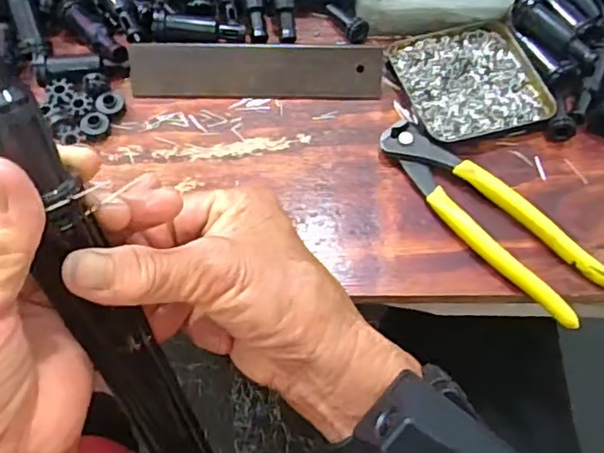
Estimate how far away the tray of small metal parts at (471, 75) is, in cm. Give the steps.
Edges: (411, 117), (546, 86)
Actual size ≈ 10.0 cm
Size in the image = √((546 − 411)² + (117 − 86)²) = 139 px
Focal length ≈ 610 px
Depth = focal length × actual size ÷ size in the image = 610 × 10.0 ÷ 139 = 43.9 cm
